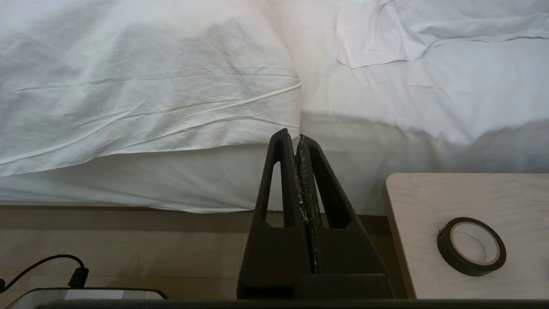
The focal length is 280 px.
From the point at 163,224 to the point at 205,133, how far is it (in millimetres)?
628

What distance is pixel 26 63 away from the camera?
0.31m

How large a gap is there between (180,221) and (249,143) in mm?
625

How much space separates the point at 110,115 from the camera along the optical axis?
34.4 cm

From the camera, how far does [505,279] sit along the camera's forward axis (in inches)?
10.72

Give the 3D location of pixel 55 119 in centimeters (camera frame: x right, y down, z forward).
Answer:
(-27.0, -4.6, 33.5)

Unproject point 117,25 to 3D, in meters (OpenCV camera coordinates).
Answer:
(-0.182, -0.151, 0.316)

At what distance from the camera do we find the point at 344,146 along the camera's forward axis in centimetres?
38.2

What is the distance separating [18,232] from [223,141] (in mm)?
923

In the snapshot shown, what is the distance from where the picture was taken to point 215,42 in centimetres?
31.3

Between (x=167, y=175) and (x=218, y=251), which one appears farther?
(x=218, y=251)

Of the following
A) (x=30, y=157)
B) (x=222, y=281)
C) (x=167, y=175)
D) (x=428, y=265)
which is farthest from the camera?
(x=222, y=281)

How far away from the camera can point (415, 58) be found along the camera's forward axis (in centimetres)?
37.6

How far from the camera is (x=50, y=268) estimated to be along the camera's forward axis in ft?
2.59

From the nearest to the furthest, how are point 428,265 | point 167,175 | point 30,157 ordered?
point 428,265, point 30,157, point 167,175

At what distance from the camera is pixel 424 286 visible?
0.27 metres

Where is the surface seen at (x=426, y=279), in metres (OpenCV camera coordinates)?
(0.151, 0.122, 0.274)

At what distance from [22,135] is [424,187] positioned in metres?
0.50

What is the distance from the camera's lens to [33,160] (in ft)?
1.15

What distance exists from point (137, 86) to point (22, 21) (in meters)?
0.13

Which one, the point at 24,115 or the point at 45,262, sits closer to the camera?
the point at 24,115

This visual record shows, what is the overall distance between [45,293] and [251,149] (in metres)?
0.48

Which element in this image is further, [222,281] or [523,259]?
[222,281]
